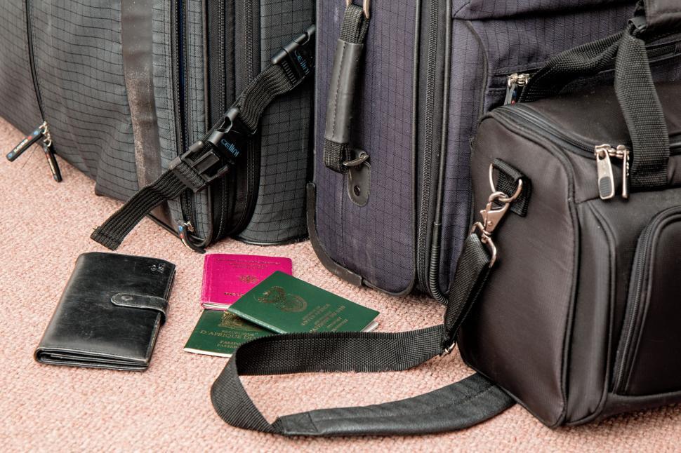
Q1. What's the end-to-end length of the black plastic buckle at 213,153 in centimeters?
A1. 7.6

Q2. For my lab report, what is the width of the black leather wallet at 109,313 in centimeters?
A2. 9.8

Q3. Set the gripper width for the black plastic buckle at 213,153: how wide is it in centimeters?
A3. 3.8

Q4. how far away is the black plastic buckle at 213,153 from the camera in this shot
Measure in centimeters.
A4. 110.8

